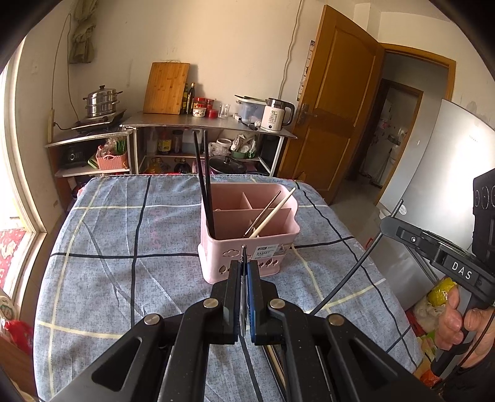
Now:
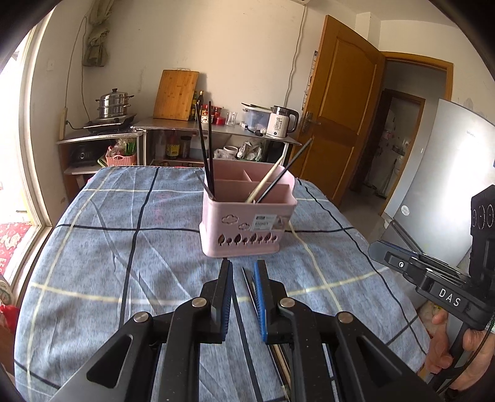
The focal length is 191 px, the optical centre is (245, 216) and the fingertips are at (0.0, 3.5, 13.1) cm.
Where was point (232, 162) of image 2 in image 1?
[231, 183]
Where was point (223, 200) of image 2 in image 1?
[223, 238]
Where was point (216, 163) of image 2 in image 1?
[214, 186]
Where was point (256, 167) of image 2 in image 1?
[255, 189]
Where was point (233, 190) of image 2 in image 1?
[233, 218]
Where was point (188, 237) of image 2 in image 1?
[188, 263]
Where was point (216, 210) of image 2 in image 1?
[217, 247]
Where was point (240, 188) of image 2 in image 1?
[240, 216]
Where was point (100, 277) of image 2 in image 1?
[105, 314]
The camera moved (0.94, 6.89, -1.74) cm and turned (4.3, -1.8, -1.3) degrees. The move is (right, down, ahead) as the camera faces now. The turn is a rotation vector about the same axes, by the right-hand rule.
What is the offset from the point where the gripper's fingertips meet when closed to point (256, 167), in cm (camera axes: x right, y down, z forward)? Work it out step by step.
In image 1: (255, 189)
Lens distortion: small
Corrected for the turn = (255, 189) rotated by (-4.3, 1.8, 1.3) degrees = (261, 204)
Shift in y = 204 - 167 = 37 px
Pixels from centre = 204 - 216 = -12 px
Depth = (focal length · move down - pixels from centre · move ahead) / shift = (191 · 6.89 - (-12) · (-1.74)) / 37 = (1315.99 - 20.88) / 37 = 1295.11 / 37 = 35.0 cm
Right of the camera ≈ 2.0 cm
Down from the camera ≈ -9.3 cm
Offset = (right, down, depth) - fingertips = (2.0, -9.3, 35.0) - (0.0, 3.5, 13.1) = (2.0, -12.8, 21.9) cm
Between the fingers? no
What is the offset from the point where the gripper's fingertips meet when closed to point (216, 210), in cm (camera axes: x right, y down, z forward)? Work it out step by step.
In image 1: (217, 247)
Lens distortion: small
Corrected for the turn = (217, 247) rotated by (-4.3, 1.8, 1.3) degrees = (222, 261)
Shift in y = 261 - 210 = 51 px
Pixels from centre = 261 - 216 = 45 px
Depth = (focal length · move down - pixels from centre · move ahead) / shift = (191 · 6.89 - 45 · (-1.74)) / 51 = (1315.99 - (-78.3)) / 51 = 1394.29 / 51 = 27.3 cm
Right of the camera = (x - centre x) · depth / focal length = (216 - 245) · 27.3 / 191 = -4.1 cm
Down from the camera = (y - centre y) · depth / focal length = (210 - 216) · 27.3 / 191 = -0.9 cm
Offset = (right, down, depth) - fingertips = (-4.1, -0.9, 27.3) - (0.0, 3.5, 13.1) = (-4.1, -4.4, 14.2) cm
Between the fingers? no
